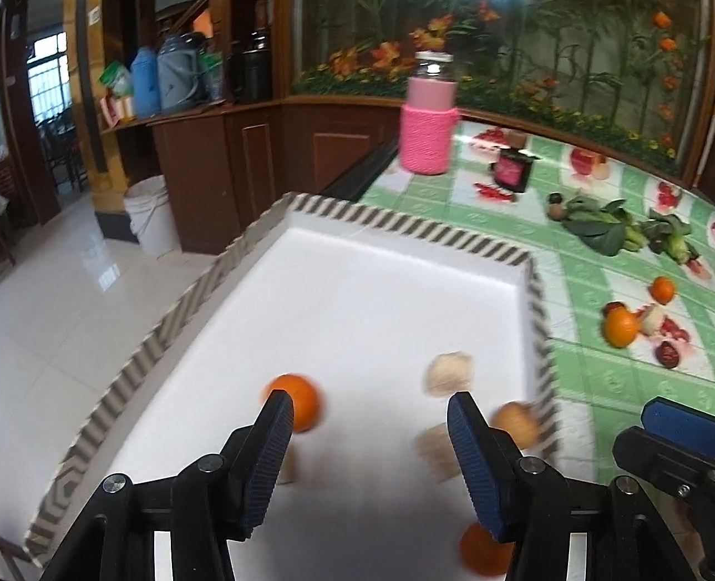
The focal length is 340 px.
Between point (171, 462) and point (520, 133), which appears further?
point (520, 133)

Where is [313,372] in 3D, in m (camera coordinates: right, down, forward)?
(-0.027, 0.049, 0.200)

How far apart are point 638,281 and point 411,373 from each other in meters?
0.326

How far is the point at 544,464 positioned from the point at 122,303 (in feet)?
5.674

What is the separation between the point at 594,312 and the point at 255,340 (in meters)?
0.293

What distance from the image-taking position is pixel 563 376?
0.689 feet

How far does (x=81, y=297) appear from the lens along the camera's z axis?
4.514ft

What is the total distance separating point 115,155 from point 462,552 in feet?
6.912

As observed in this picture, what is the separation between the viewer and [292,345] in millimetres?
215

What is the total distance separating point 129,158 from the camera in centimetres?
149.6

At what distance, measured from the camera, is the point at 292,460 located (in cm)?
15.7

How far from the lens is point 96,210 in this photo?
5.531 feet

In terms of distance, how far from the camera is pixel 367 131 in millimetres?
1240

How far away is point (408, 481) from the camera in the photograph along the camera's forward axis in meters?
0.152

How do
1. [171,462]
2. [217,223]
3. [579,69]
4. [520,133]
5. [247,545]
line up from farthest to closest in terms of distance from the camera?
[217,223], [579,69], [520,133], [171,462], [247,545]

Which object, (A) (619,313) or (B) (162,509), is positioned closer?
(B) (162,509)

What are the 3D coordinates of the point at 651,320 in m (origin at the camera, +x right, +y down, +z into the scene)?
(0.272, 0.021, 0.230)

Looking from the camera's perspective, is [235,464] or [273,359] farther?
[273,359]

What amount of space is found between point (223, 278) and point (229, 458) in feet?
0.554

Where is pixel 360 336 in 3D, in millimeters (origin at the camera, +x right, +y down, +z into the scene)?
(2, 30, 226)

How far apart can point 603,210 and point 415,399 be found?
1.299 ft

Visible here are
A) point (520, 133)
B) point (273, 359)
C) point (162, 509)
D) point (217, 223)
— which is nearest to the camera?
point (162, 509)

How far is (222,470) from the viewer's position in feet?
0.232
